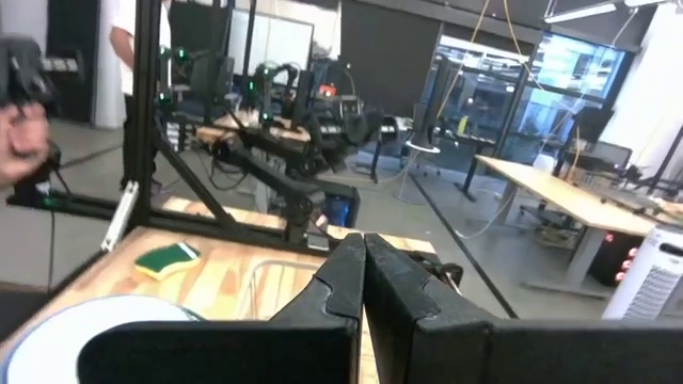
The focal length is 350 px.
Give an estimate of the distance between point [491, 181] and point [455, 304]. Measure in metres.
Answer:
5.07 m
Give an estimate of the distance between point [439, 147] and point [570, 286]. Measure in metres.
Answer:
2.01 m
Give an estimate of the distance between point [97, 302] and point [432, 41]. Measure in metres.
Answer:
3.90 m
